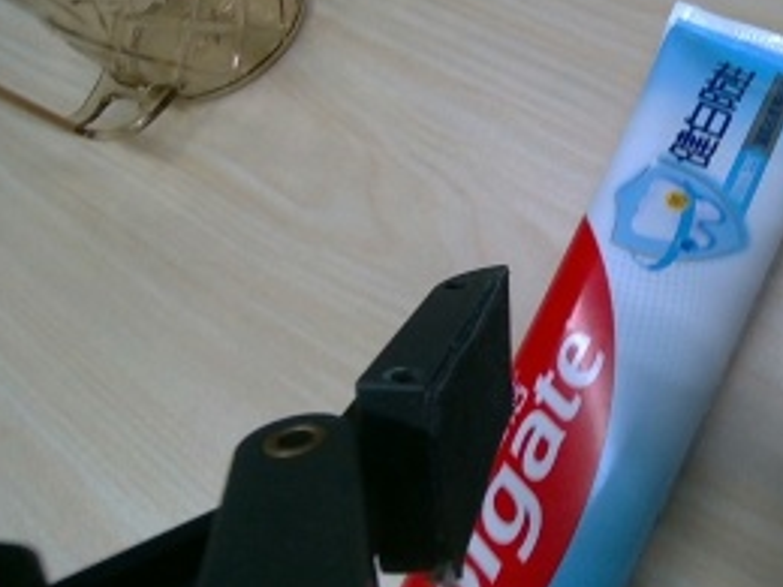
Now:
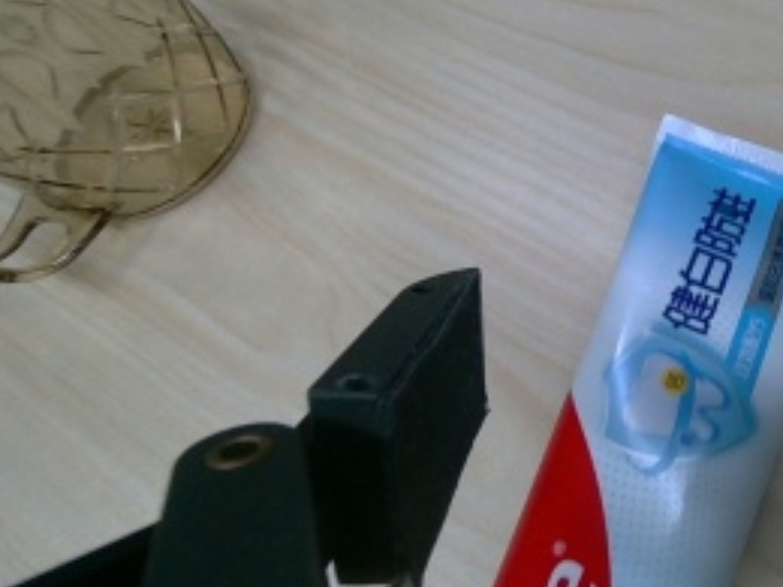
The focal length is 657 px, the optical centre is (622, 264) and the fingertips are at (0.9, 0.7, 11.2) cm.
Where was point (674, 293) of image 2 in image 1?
[679, 134]
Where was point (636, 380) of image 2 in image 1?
[643, 199]
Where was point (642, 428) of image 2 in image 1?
[647, 235]
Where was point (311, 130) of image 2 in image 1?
[357, 29]
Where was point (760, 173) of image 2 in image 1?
[760, 52]
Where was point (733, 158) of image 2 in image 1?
[736, 39]
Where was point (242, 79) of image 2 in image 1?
out of view
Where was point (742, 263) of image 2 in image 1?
[740, 116]
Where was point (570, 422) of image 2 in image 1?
[584, 232]
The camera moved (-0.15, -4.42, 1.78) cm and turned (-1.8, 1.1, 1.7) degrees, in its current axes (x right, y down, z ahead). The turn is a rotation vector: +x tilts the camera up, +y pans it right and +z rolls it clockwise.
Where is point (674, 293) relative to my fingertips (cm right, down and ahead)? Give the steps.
Same point in image 1: (679, 134)
Lens distortion: small
With the camera's turn undone = (679, 134) rotated by (1.8, -1.1, -1.7) degrees = (662, 111)
Shift in y = 111 - 293 = -182 px
Pixels from centre = 111 - 264 = -153 px
Depth = (focal length × move down - pixels from centre × move ahead) / shift = (657 × (-4.42) - (-153) × 1.78) / (-182) = (-2903.94 - (-272.34)) / (-182) = -2631.6 / (-182) = 14.5 cm
Right of the camera = (x - centre x) × depth / focal length = (674 - 622) × 14.5 / 657 = 1.1 cm
Down from the camera = (y - centre y) × depth / focal length = (293 - 264) × 14.5 / 657 = 0.6 cm
Offset = (right, down, depth) - fingertips = (1.1, 0.6, 14.5) - (0.9, 0.7, 11.2) = (0.2, -0.1, 3.3) cm
Between the fingers? no
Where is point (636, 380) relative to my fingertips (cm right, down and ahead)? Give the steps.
Same point in image 1: (643, 199)
Lens distortion: small
With the camera's turn undone = (643, 199) rotated by (1.8, -1.1, -1.7) degrees = (628, 178)
Shift in y = 178 - 380 = -202 px
Pixels from centre = 178 - 264 = -86 px
Depth = (focal length × move down - pixels from centre × move ahead) / shift = (657 × (-4.42) - (-86) × 1.78) / (-202) = (-2903.94 - (-153.08)) / (-202) = -2750.86 / (-202) = 13.6 cm
Right of the camera = (x - centre x) × depth / focal length = (636 - 622) × 13.6 / 657 = 0.3 cm
Down from the camera = (y - centre y) × depth / focal length = (380 - 264) × 13.6 / 657 = 2.4 cm
Offset = (right, down, depth) - fingertips = (0.3, 2.4, 13.6) - (0.9, 0.7, 11.2) = (-0.6, 1.7, 2.4) cm
Between the fingers? no
